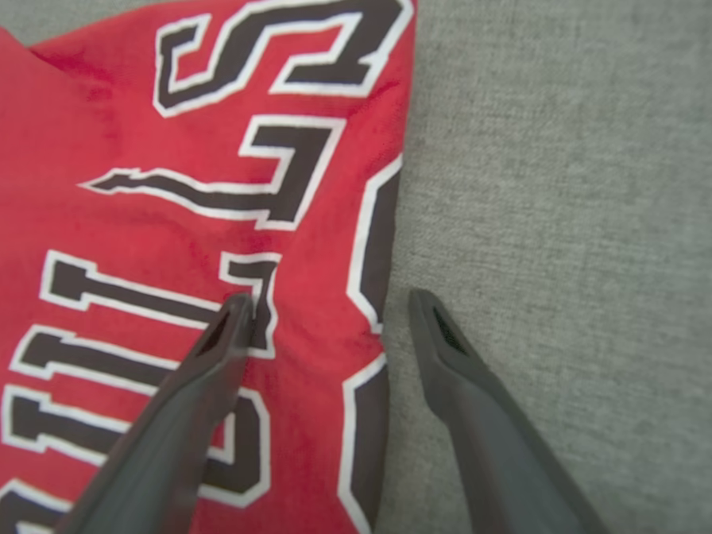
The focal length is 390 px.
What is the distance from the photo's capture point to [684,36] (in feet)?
0.31

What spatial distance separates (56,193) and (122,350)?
5.0 cm

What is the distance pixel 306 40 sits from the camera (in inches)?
3.49

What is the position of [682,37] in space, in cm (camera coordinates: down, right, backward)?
(-5.3, 7.5, -9.5)

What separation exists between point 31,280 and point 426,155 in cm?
10.8

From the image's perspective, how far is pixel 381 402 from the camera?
0.09 metres

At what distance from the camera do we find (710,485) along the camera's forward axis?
8.1cm

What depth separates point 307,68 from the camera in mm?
89

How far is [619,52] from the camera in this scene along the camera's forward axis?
0.10 metres

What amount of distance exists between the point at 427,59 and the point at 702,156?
6.6 cm

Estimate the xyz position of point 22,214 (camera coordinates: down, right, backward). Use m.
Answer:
(-0.015, -0.092, -0.098)

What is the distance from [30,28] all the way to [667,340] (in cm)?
23.8

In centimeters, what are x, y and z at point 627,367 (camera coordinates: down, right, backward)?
(2.1, 5.6, -8.6)

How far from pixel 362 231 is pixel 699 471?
8.3 cm

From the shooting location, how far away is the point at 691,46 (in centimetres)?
9.4

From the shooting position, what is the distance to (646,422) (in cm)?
8.4

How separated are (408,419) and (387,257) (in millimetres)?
39

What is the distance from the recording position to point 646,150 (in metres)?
0.09
